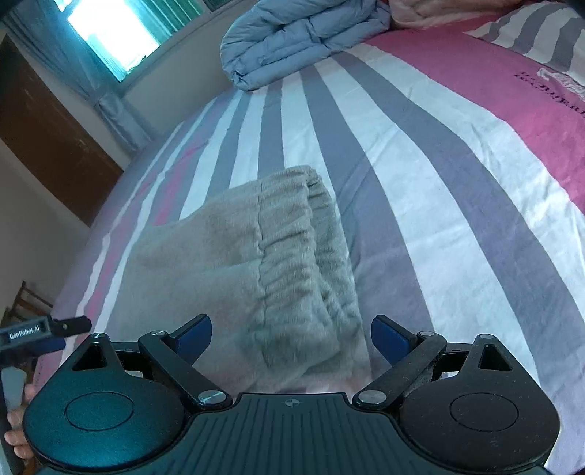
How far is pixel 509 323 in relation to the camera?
0.13 meters

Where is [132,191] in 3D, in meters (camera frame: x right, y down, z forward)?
(-0.567, -0.223, 0.834)

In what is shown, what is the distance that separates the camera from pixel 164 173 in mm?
723

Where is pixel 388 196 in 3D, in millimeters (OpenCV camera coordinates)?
(89, -56, 250)

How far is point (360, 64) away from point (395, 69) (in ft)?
0.42

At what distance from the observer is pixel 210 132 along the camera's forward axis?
0.71 metres

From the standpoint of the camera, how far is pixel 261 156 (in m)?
0.44

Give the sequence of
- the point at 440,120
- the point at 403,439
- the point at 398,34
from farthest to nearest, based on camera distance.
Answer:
1. the point at 398,34
2. the point at 440,120
3. the point at 403,439

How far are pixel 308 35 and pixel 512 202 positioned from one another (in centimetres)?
79.2

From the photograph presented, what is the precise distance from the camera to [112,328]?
1.072 ft

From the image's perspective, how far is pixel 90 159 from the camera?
1.60 meters

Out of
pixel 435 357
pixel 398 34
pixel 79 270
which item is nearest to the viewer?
pixel 435 357

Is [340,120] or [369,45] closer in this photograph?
[340,120]

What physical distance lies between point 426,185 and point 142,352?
25.4cm

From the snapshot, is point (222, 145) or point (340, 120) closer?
point (340, 120)

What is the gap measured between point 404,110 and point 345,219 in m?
0.20

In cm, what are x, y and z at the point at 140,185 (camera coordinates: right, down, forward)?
(-53.1, -24.0, 82.4)

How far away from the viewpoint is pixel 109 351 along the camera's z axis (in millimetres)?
68

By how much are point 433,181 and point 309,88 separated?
17.38 inches

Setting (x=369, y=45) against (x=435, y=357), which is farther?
(x=369, y=45)

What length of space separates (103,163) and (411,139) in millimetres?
2179

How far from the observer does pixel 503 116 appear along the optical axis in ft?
0.75

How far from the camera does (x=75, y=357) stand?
6.4cm
